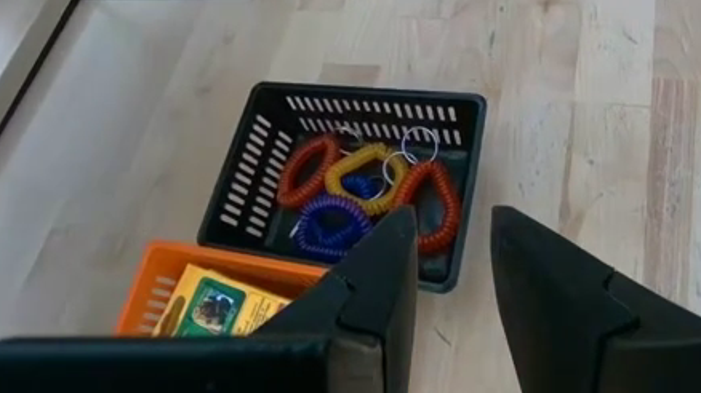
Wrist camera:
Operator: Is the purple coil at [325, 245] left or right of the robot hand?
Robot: The purple coil at [325, 245] lies to the gripper's left.
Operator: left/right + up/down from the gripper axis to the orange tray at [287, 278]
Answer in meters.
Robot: In the gripper's own frame, pointing the fingers straight at the orange tray at [287, 278] calls for a shift of 0.073 meters to the left and 0.115 meters down.
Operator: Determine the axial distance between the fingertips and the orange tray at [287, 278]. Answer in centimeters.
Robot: The orange tray at [287, 278] lies ahead of the gripper tips, along the gripper axis, by 14.1 centimeters.
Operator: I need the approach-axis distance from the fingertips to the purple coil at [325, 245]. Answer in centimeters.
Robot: Along where the gripper points, the separation between its tips and the purple coil at [325, 245] is 18.1 centimeters.
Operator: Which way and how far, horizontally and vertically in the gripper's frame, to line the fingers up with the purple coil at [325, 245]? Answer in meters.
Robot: To center the purple coil at [325, 245] on the tool axis, the gripper moves 0.058 meters to the left and 0.119 meters down.
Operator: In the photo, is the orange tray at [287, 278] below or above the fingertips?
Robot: In the photo, the orange tray at [287, 278] is below the fingertips.
